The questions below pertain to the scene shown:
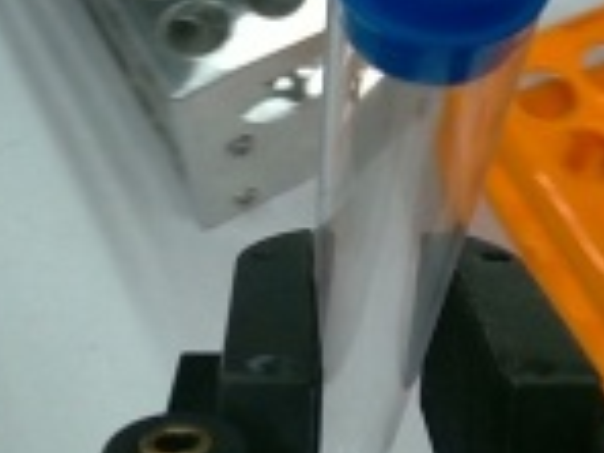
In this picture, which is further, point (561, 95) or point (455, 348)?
point (561, 95)

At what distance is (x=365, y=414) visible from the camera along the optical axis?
3.70 inches

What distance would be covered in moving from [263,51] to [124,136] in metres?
0.09

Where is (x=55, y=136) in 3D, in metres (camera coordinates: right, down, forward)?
(-0.086, -0.031, 0.306)

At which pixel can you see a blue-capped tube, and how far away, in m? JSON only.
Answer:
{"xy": [426, 116], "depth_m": 0.054}

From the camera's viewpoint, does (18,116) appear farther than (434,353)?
Yes

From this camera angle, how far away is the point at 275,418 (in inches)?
2.94

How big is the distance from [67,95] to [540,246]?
17.0 centimetres

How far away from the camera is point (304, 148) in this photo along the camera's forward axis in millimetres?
277

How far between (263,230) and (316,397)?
8.33 inches

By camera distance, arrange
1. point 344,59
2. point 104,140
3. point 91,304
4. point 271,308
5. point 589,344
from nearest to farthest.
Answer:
point 344,59 → point 271,308 → point 589,344 → point 91,304 → point 104,140

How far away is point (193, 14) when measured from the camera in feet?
0.77

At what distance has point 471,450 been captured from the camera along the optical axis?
0.08 m

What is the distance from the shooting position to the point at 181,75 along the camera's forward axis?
227mm

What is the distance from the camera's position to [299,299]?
0.290 ft

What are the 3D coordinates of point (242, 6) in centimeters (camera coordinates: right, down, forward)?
(-1.6, -5.9, 23.6)

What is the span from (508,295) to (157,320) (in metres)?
0.20

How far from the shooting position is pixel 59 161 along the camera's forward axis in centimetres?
30.2
